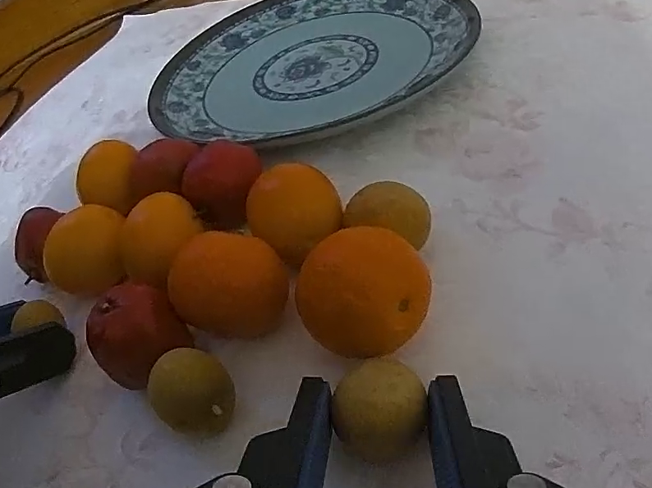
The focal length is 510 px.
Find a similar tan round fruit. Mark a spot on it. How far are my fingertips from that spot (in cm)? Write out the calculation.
Where the fingertips would meet: at (384, 402), depth: about 12.9 cm
Similar tan round fruit: at (378, 405), depth: about 11.0 cm
Ahead = object depth - fingertip depth = 11.0 - 12.9 = -1.9 cm
Right of the fingertips: about -0.1 cm
Down from the fingertips: about -0.5 cm
Total distance = sqrt(ahead^2 + right^2 + down^2) = sqrt((-1.9)^2 + (-0.1)^2 + (-0.5)^2) = 2.0 cm
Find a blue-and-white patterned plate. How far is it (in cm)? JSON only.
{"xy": [305, 65], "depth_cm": 25.1}
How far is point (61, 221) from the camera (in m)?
0.168
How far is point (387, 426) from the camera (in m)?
0.109
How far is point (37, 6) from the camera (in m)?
0.437
